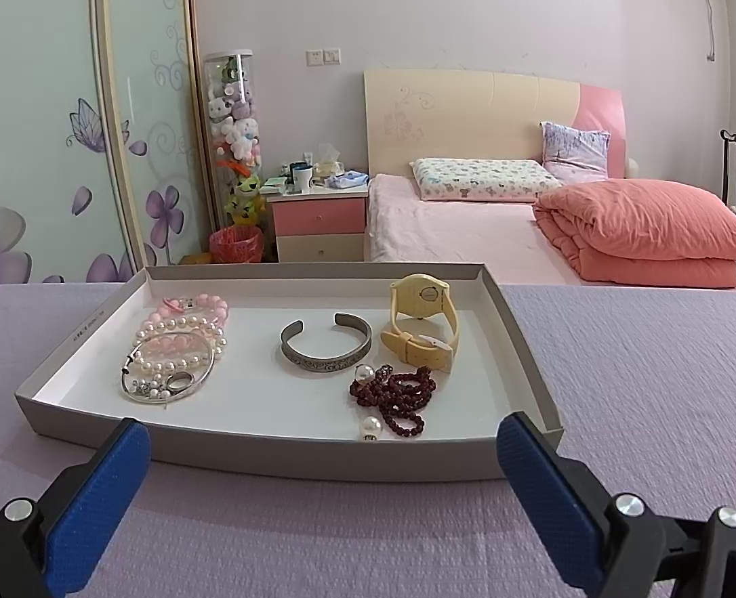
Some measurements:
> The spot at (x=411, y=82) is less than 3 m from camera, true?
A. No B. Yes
B
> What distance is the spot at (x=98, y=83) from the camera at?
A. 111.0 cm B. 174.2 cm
A
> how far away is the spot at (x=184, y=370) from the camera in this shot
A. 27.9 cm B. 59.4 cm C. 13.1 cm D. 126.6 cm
A
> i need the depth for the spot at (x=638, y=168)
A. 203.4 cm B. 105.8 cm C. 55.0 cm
A
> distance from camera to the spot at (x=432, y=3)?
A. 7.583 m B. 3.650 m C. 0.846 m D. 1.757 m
D
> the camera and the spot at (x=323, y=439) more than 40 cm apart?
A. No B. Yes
A
